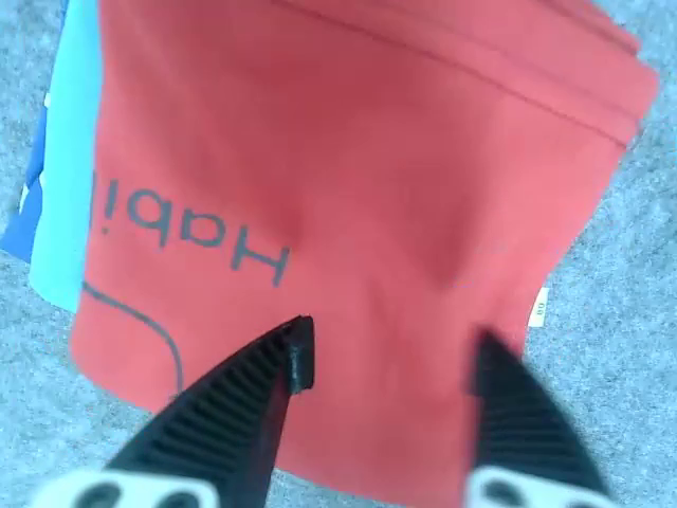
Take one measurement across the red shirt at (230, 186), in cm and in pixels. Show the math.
Physical size ~ 18.0 cm
Edges: (48, 140), (552, 268)
Size in the image = sqrt((552 - 48)**2 + (268 - 140)**2) = 520 px
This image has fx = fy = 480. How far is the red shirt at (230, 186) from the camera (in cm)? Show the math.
Distance = focal length * physical size / size in the image = 480 * 18.0 / 520 = 16.6 cm
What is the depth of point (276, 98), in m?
0.149
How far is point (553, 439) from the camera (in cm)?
8.8
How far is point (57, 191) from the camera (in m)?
0.166
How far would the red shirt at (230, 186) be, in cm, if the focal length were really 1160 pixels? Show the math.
Distance = focal length * physical size / size in the image = 1160 * 18.0 / 520 = 40.2 cm
